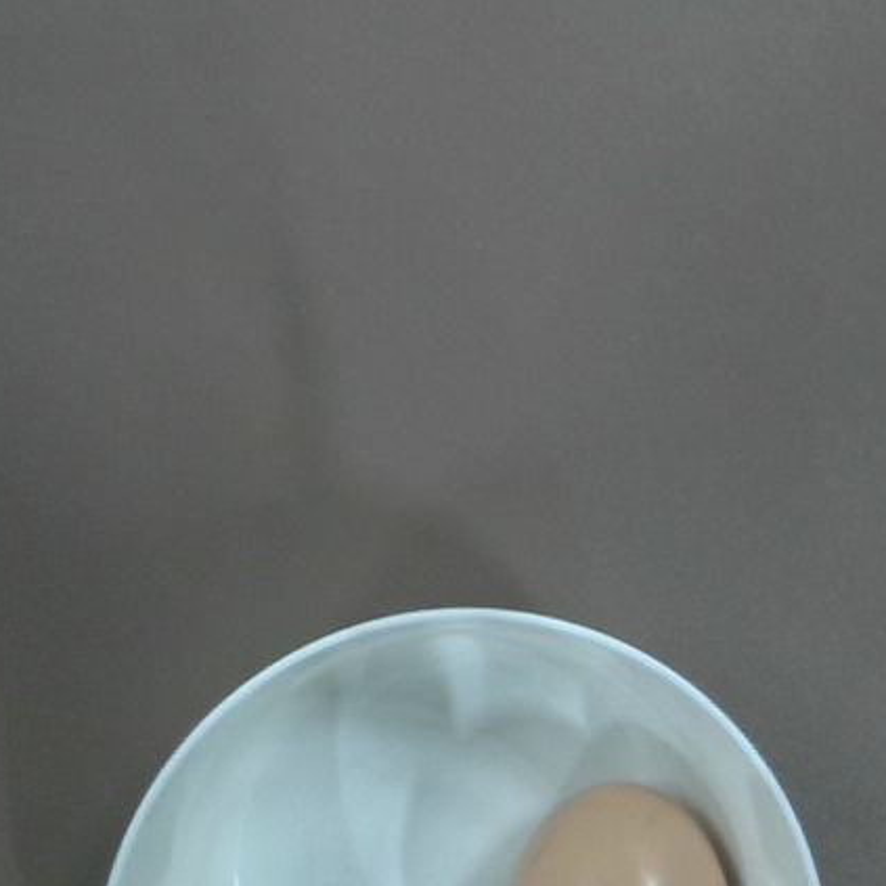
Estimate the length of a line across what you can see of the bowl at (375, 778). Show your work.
True span ≈ 11.3 cm
Edge pixels: (164, 764), (765, 764)
Span in the image = 765 - 164 = 601 px
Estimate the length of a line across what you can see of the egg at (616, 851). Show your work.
True span ≈ 3.6 cm
Edge pixels: (524, 851), (715, 851)
Span in the image = 715 - 524 = 191 px
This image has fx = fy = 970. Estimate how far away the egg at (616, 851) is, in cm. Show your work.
Distance = focal length × true span / span in the image = 970 × 3.6 / 191 = 18.3 cm
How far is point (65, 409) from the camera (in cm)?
20.7
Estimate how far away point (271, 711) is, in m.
0.194
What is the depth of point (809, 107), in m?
0.216
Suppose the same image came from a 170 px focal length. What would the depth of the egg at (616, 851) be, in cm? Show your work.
Distance = focal length × true span / span in the image = 170 × 3.6 / 191 = 3.2 cm
